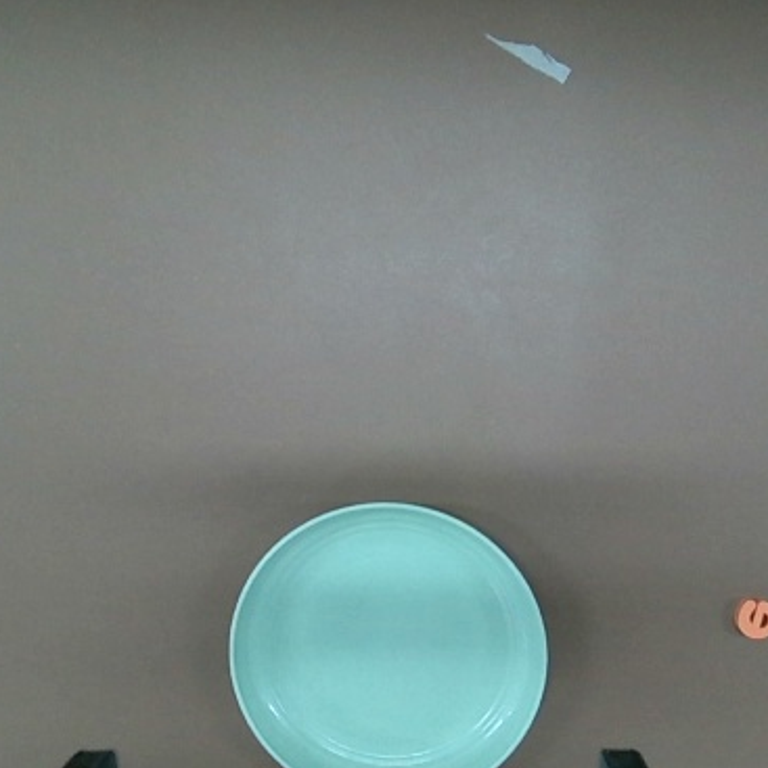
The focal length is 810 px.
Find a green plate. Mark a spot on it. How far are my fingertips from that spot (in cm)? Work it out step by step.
Where the fingertips would meet: pixel (361, 767), depth ≈ 16.4 cm
Green plate: pixel (386, 635), depth ≈ 52.1 cm
Forward = object depth - fingertip depth = 52.1 - 16.4 = 35.7 cm
Right of the fingertips ≈ -0.7 cm
Down from the fingertips ≈ 4.9 cm
Distance = sqrt(forward^2 + right^2 + down^2) = sqrt(35.7^2 + (-0.7)^2 + 4.9^2) = 36.0 cm
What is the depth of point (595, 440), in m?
0.505
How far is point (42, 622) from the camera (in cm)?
53.4
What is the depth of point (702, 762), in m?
0.528
